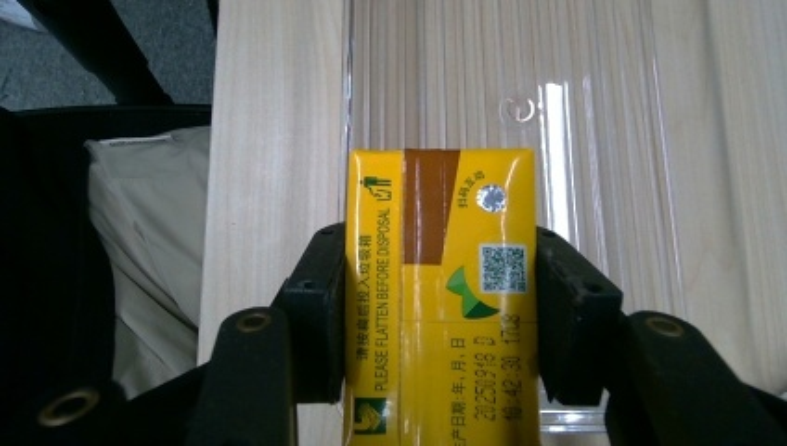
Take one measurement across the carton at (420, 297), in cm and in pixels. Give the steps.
Actual size ≈ 3.3 cm
Endpoints: (346, 297), (535, 297)
Apparent size = 535 − 346 = 189 px
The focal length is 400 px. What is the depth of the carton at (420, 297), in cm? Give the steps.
Depth = focal length × actual size ÷ apparent size = 400 × 3.3 ÷ 189 = 7.0 cm
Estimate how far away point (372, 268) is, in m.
0.069
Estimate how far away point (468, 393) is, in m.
0.066
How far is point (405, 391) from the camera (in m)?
0.066
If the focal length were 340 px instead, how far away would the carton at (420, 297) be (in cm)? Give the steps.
Depth = focal length × actual size ÷ apparent size = 340 × 3.3 ÷ 189 = 5.9 cm
